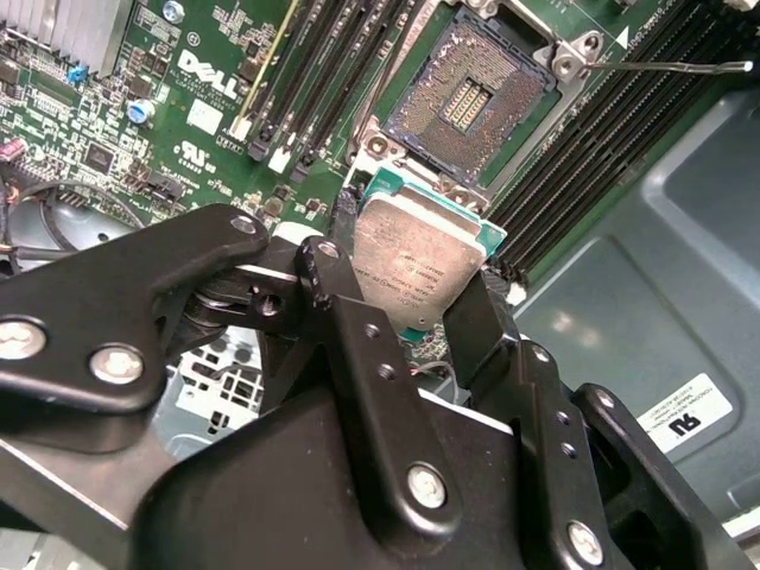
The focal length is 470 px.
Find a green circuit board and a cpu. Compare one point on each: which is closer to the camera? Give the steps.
Green circuit board: at (215, 107), depth ≈ 20.7 cm
Cpu: at (418, 254), depth ≈ 14.1 cm
Compare the depths: 14.1 < 20.7
Answer: cpu
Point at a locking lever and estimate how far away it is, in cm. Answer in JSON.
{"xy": [665, 65], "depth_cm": 15.0}
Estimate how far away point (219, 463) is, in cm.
6.1
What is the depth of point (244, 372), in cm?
29.7
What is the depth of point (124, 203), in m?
0.226
